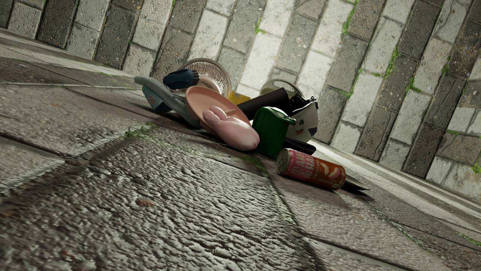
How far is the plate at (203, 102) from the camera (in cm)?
98.7
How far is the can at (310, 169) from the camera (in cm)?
73.9
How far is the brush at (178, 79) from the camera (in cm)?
103.9
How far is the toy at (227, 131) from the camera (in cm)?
87.7
